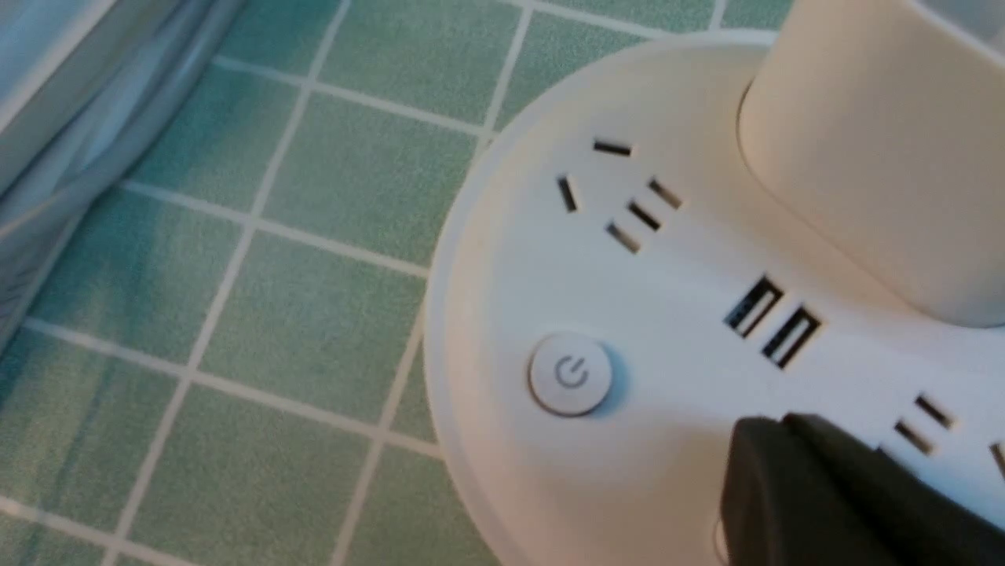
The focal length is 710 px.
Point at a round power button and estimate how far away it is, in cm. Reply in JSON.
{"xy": [570, 362], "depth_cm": 13.1}
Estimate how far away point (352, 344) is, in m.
0.163
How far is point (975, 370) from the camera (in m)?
0.131
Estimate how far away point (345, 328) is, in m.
0.164
